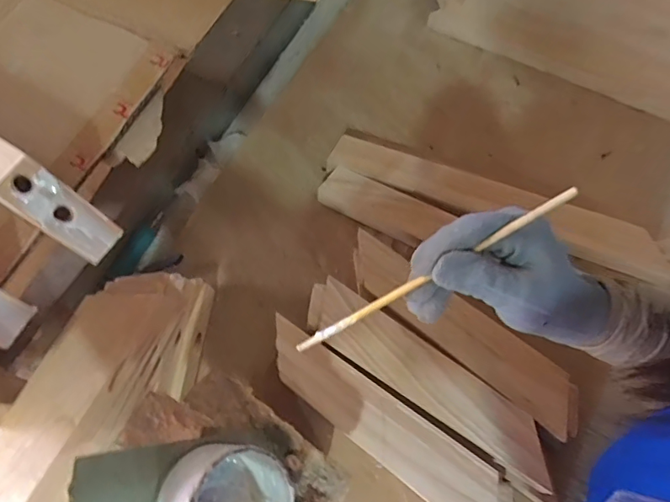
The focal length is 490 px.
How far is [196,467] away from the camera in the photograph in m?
0.330

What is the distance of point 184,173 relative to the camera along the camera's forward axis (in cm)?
65.6

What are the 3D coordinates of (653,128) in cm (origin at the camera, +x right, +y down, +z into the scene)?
(47.4, -18.2, 72.9)

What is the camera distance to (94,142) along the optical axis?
35.8 cm

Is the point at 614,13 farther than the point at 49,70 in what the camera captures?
Yes

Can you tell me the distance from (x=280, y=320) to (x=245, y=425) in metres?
0.135

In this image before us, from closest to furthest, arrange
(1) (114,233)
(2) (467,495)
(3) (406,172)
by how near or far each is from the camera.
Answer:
(1) (114,233) → (2) (467,495) → (3) (406,172)

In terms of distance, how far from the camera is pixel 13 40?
0.394 metres

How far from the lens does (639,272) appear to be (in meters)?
0.630

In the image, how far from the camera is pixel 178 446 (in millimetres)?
352

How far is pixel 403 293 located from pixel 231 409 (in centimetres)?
20.4

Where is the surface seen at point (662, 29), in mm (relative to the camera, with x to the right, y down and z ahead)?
(419, -283, 627)

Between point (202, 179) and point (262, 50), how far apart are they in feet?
0.728

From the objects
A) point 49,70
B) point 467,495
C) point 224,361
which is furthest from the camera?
point 224,361

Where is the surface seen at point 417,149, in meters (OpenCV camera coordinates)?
(0.114, -0.141, 0.684)

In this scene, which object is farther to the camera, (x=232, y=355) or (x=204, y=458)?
(x=232, y=355)

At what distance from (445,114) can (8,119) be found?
21.14 inches

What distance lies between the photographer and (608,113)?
738 millimetres

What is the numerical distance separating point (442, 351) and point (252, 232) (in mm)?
276

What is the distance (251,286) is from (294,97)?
274 mm

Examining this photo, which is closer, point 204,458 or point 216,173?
point 204,458

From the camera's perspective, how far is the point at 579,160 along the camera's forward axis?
726mm

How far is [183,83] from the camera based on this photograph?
0.640 metres
